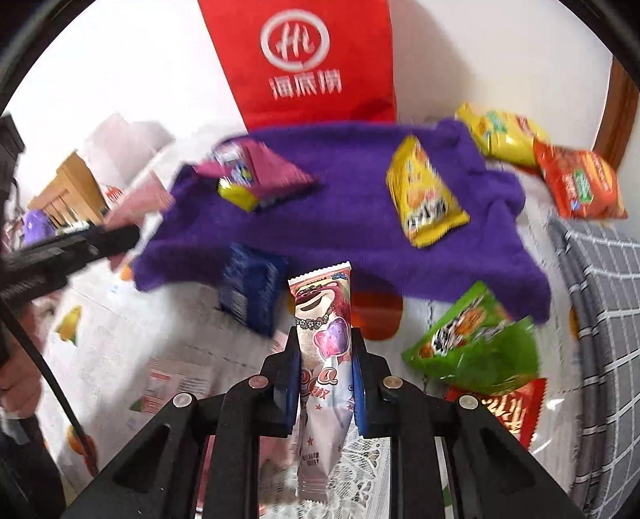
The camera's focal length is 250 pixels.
**Estimate how far pixel (283, 103) lies from the bear-print snack sachet at (325, 319) in the physical scene. [cm]**
30.9 cm

**Please report how much more distance separates the camera from pixel (425, 292) than from pixel (498, 317). [cm]**
6.3 cm

**How far back from the lens is pixel (516, 380)? [cm]**
7.4 cm

**Length of the straight line joining pixel (501, 234) and pixel (516, 380)? [cm]**
12.7 cm

**farther from camera: the bear-print snack sachet at (325, 319) than pixel (501, 234)?**
No

**Find the distance between pixel (283, 103) and the camera. [cm]**
29.1 cm

**Relative to the camera, is pixel (481, 196) farther off than pixel (318, 327)?**
Yes

